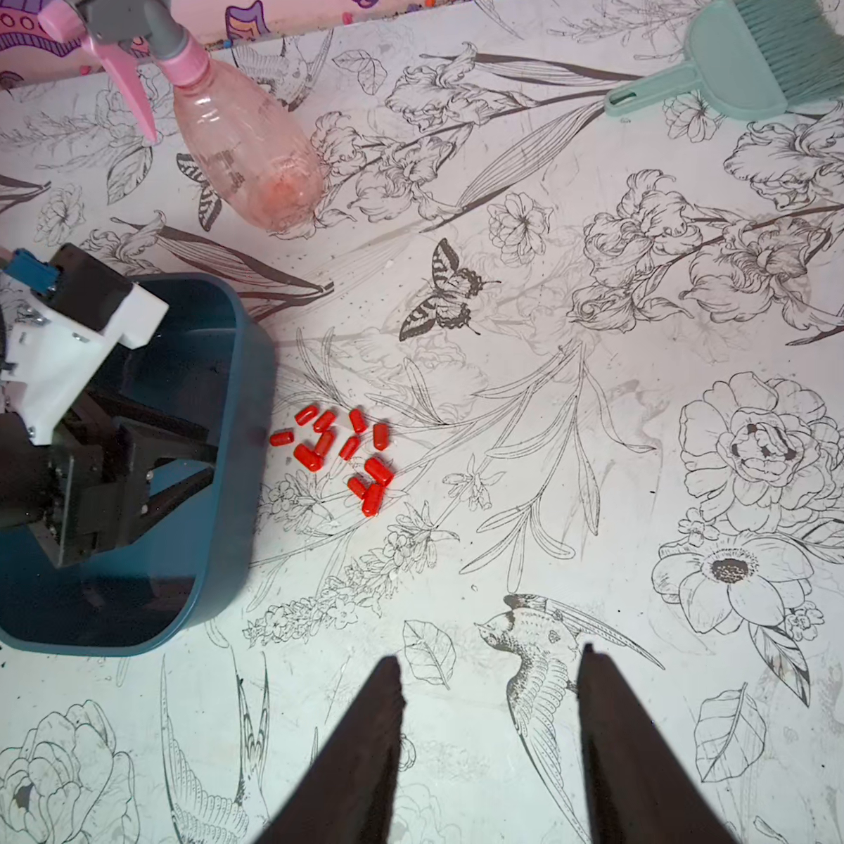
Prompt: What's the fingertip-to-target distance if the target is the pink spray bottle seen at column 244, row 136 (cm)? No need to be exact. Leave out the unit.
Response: 40

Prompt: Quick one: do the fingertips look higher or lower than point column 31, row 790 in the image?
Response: higher

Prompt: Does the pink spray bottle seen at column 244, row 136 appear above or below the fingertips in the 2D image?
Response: above

